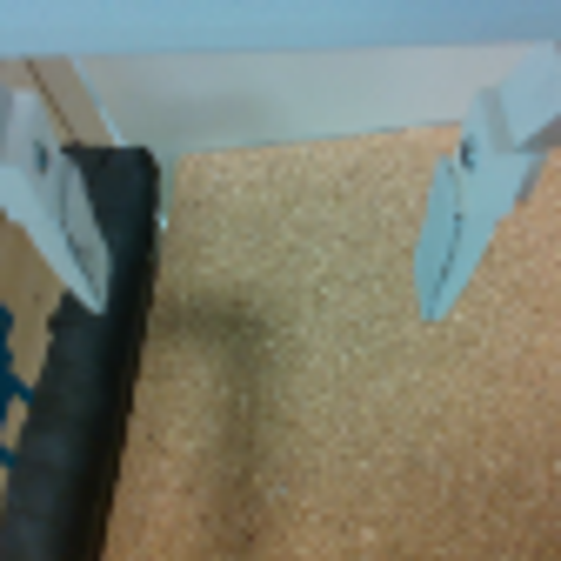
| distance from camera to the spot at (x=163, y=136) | 0.53 meters |
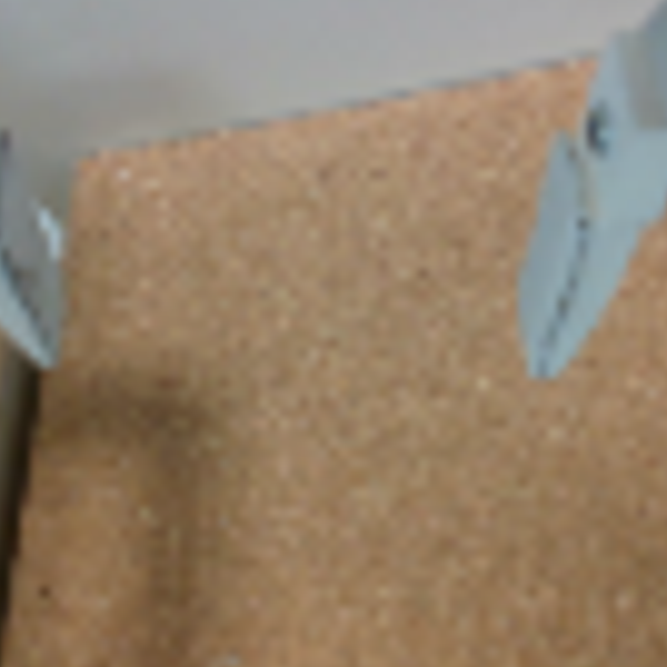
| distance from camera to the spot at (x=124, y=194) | 0.52 meters |
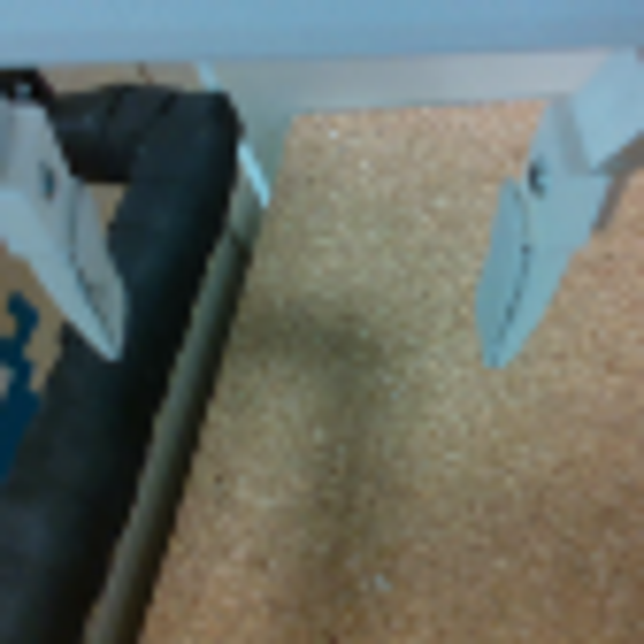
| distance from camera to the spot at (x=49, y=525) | 0.18 meters |
